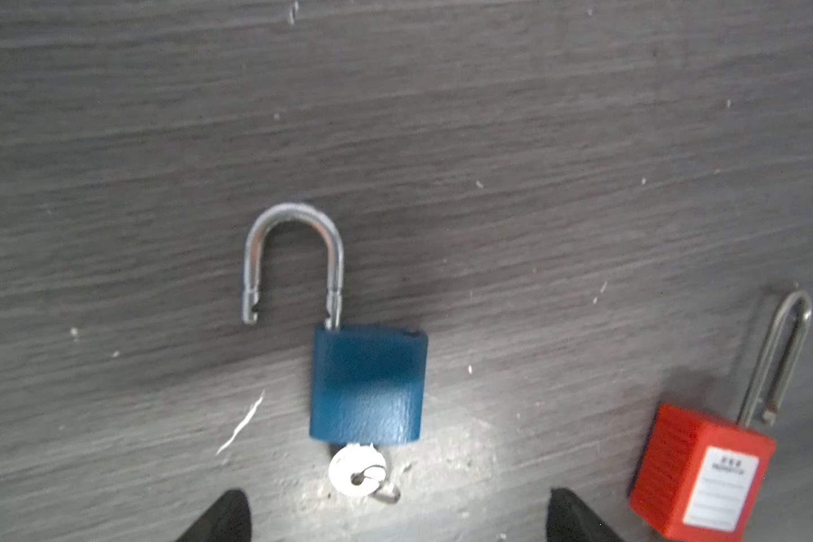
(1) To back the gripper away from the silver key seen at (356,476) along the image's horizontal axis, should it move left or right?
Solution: right
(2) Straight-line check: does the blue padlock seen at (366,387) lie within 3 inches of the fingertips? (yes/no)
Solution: yes
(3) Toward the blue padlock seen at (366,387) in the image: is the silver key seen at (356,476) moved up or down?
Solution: up
